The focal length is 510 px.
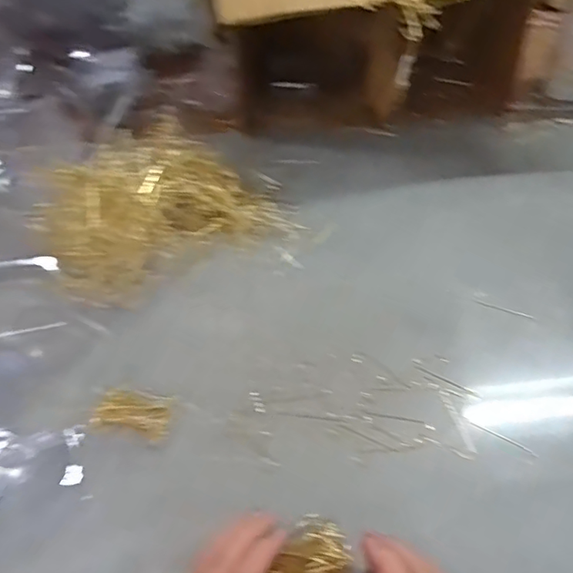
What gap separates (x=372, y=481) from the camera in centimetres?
38.7

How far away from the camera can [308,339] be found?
0.495 metres

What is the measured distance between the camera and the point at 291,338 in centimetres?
49.7

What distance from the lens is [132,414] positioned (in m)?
0.451

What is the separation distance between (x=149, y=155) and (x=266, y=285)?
7.19 inches

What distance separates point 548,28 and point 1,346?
2.567 ft

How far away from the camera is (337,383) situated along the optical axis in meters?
0.460

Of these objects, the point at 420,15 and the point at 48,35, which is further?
the point at 48,35

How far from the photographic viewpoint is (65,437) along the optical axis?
0.455 m

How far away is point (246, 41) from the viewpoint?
799mm

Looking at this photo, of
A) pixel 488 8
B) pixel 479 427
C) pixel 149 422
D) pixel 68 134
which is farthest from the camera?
pixel 68 134

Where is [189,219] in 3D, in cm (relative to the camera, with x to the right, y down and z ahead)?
(-9.9, -6.8, 58.7)

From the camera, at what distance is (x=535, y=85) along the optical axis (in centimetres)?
76.7

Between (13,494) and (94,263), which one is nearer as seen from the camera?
(13,494)

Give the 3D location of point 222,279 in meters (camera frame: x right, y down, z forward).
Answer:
(-0.060, -0.003, 0.534)

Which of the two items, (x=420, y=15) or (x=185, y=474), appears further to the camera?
(x=420, y=15)

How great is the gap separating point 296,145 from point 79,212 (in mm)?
281

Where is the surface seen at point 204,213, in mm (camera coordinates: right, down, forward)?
(-84, -74, 589)

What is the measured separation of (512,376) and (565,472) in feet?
0.313

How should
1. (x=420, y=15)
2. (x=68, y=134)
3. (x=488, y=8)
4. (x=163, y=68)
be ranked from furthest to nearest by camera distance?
(x=163, y=68) > (x=68, y=134) > (x=488, y=8) > (x=420, y=15)

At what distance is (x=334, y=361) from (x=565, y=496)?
0.743ft

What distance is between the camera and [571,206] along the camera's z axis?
1.834 feet

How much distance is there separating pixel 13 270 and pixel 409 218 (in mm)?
397
